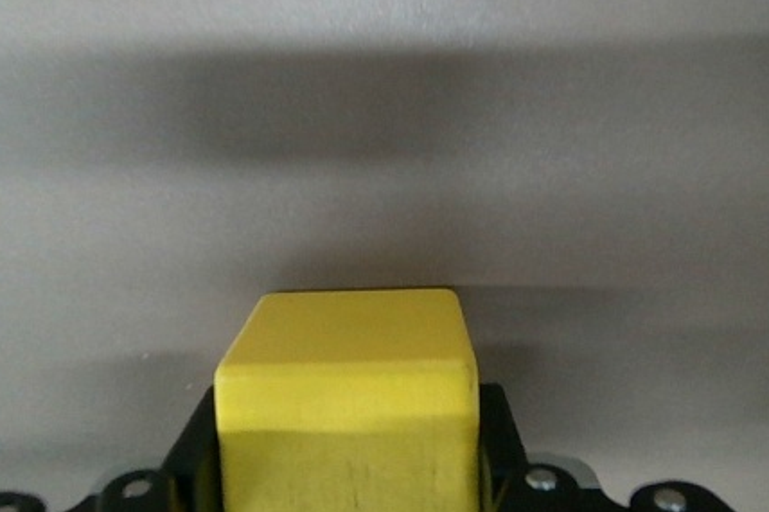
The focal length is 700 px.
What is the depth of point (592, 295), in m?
0.18
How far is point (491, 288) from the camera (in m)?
0.18
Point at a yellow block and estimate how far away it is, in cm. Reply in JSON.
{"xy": [347, 387], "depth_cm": 13.2}
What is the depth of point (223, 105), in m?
0.17
